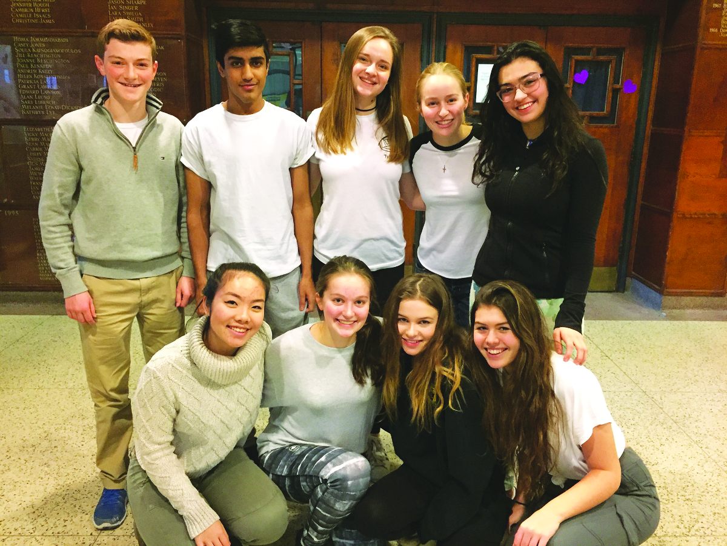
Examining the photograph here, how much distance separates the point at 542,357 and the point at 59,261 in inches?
61.1

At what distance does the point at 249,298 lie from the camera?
1.69 m

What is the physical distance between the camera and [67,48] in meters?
3.74

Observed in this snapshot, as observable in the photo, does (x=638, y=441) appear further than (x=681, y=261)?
No

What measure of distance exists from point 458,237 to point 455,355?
533 millimetres

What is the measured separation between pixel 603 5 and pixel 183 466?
407 centimetres

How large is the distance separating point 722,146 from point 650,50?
0.88m

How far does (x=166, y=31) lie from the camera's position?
3.74m

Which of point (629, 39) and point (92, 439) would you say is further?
point (629, 39)

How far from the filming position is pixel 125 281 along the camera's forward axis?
6.56 feet

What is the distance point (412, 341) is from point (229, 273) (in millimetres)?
585

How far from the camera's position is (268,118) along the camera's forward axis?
196cm

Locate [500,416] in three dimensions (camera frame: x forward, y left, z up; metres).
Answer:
(1.70, -0.40, -0.42)

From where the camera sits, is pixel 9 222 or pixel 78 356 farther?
pixel 9 222

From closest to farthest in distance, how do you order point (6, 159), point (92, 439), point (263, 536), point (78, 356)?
1. point (263, 536)
2. point (92, 439)
3. point (78, 356)
4. point (6, 159)

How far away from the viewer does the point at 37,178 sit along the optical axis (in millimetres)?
3973

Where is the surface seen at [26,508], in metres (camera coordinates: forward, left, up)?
(2.10, 1.21, -0.84)

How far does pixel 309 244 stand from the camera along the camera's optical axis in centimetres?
212

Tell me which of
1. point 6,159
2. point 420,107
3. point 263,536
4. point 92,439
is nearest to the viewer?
point 263,536

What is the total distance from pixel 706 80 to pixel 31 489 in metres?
4.40

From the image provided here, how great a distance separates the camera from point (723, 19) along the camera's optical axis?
378 centimetres

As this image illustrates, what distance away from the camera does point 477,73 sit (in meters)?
4.22

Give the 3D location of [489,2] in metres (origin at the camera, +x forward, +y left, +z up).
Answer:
(4.09, -0.88, 1.89)
